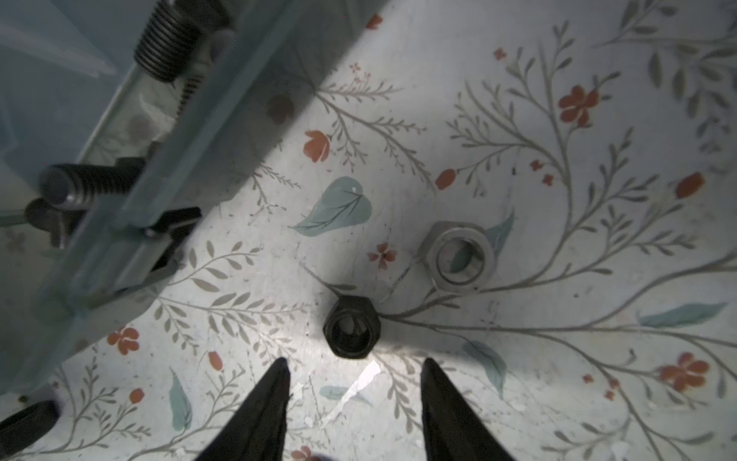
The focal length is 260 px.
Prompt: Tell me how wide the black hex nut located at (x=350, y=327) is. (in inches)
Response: 0.8

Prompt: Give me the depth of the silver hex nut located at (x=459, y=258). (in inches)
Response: 4.1

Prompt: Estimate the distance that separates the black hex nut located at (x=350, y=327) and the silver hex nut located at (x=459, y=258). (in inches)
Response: 2.1

